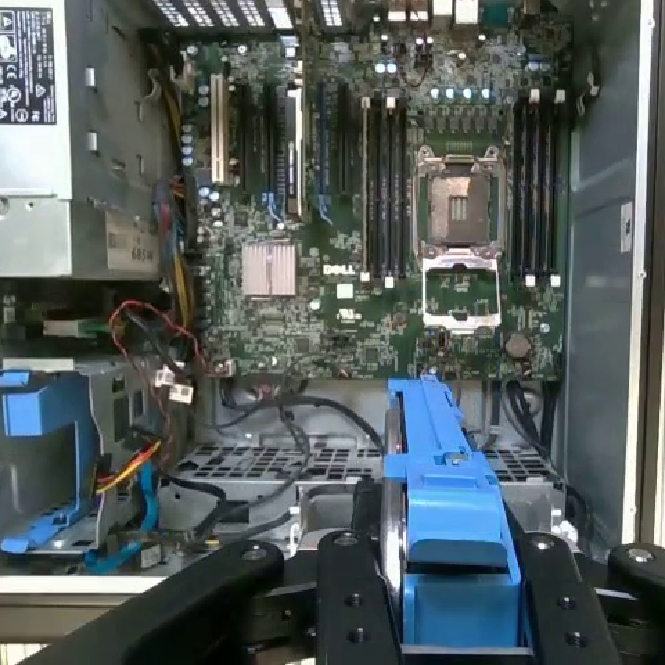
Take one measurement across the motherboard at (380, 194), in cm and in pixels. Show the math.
Physical size ≈ 31.4 cm
Edges: (191, 193), (565, 196)
Size in pixels = √((565 − 191)² + (196 − 193)²) = 374 px
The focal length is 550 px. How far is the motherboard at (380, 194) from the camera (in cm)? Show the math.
Distance = focal length × physical size ÷ size in pixels = 550 × 31.4 ÷ 374 = 46.2 cm
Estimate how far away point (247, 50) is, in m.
0.451
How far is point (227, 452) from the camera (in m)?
0.471
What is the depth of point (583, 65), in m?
0.424
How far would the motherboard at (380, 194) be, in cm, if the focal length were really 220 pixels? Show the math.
Distance = focal length × physical size ÷ size in pixels = 220 × 31.4 ÷ 374 = 18.5 cm
